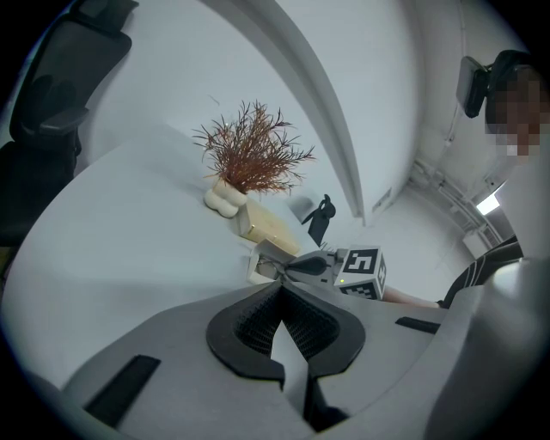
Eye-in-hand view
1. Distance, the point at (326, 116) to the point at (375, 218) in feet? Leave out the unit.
8.5
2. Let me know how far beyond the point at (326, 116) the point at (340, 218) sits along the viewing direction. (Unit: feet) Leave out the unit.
4.0
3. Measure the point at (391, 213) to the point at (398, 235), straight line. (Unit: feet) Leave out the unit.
1.6
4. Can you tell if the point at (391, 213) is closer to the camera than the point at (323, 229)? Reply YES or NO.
NO
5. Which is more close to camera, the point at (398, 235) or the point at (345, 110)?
point at (345, 110)
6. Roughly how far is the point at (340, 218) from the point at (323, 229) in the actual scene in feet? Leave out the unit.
2.9
